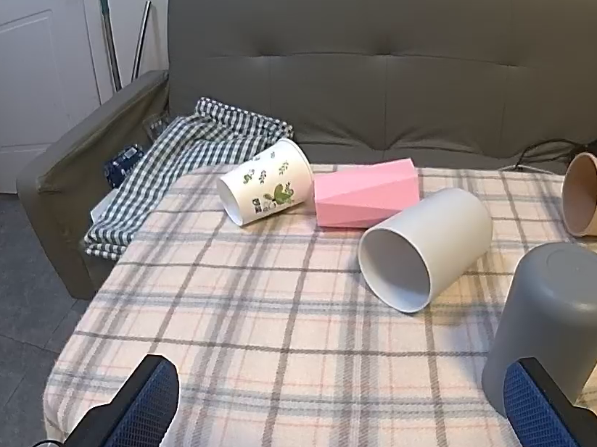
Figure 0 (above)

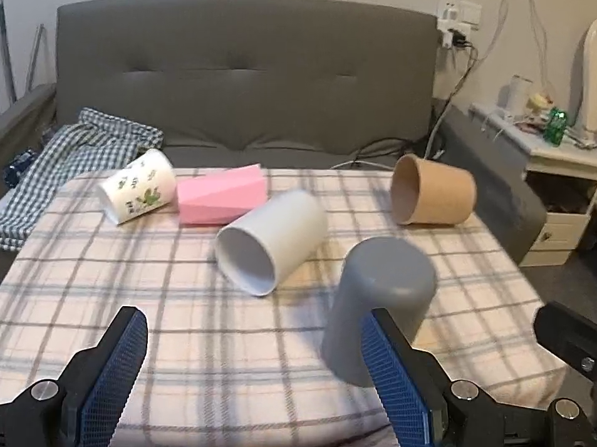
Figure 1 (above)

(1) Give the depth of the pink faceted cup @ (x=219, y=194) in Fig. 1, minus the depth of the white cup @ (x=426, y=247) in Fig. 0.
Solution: 10.8 cm
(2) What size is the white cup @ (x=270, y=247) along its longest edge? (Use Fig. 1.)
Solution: 11.6 cm
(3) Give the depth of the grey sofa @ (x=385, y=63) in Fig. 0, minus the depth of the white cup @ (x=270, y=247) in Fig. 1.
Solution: 68.4 cm
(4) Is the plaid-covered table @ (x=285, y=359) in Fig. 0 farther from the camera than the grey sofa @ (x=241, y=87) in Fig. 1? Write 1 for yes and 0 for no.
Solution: 0
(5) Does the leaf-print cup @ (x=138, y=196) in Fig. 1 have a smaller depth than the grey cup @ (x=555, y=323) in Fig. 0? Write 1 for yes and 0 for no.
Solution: 0
